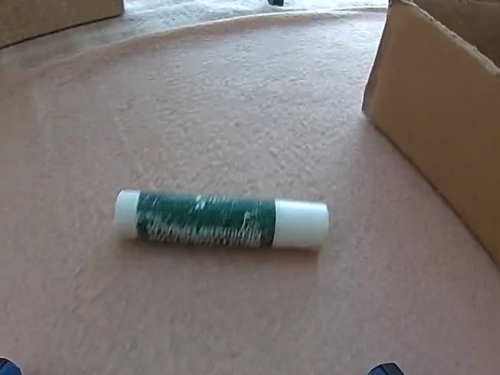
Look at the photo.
- Is the width of the white AQUA tube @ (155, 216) larger than 3 cm?
- no
- For horizontal centring in the photo, must the white AQUA tube travel left or right?
- right
